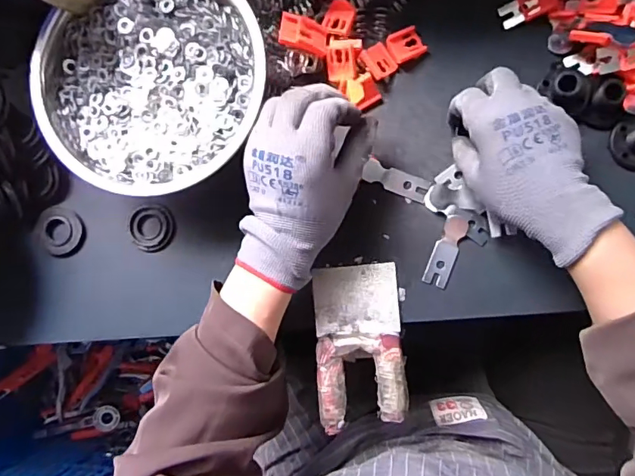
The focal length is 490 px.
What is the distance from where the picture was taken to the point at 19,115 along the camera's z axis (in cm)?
43.8

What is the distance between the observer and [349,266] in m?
0.432

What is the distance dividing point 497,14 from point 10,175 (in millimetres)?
457

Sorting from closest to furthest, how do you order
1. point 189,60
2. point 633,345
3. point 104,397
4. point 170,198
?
1. point 633,345
2. point 189,60
3. point 170,198
4. point 104,397

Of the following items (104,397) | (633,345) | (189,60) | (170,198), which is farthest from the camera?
(104,397)

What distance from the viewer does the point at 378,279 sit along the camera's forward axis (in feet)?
1.402

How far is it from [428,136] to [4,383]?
90.4 centimetres

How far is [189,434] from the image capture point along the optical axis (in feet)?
1.187

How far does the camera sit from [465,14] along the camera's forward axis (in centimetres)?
42.8

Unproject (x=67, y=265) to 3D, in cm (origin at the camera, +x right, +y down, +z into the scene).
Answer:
(-23.9, 2.7, 48.1)

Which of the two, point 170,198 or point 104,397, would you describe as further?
point 104,397

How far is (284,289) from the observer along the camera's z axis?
1.215ft

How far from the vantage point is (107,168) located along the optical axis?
410 millimetres

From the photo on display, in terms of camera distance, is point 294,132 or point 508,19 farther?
point 508,19

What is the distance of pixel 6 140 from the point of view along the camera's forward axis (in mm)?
446

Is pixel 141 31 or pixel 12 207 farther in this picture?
pixel 12 207

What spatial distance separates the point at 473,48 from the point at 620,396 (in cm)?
30.8

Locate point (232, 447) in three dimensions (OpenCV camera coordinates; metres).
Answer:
(-0.065, 0.161, 0.372)

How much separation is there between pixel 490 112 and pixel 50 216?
40.8cm

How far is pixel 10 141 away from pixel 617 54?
51.6 cm

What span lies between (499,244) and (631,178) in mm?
122

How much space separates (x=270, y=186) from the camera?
34.5cm

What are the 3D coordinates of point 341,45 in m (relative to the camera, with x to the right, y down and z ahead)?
(0.021, -0.163, 0.419)
